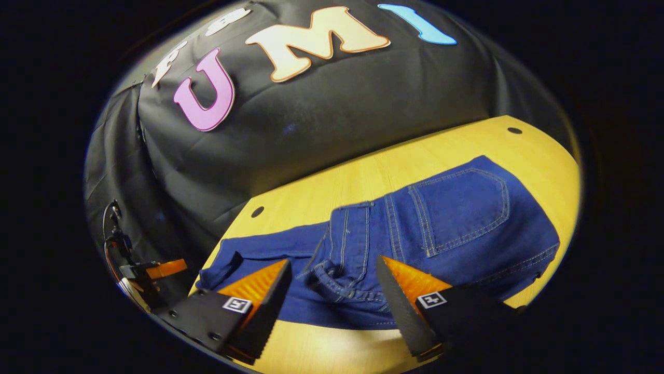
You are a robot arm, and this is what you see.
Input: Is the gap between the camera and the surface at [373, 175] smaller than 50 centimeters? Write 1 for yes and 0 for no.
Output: 1
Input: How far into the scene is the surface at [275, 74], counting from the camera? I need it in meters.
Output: Approximately 0.326 meters.
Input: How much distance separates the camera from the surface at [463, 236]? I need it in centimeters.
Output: It's roughly 13.4 centimeters from the lens.
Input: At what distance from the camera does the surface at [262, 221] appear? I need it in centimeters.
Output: Approximately 42.7 centimeters.
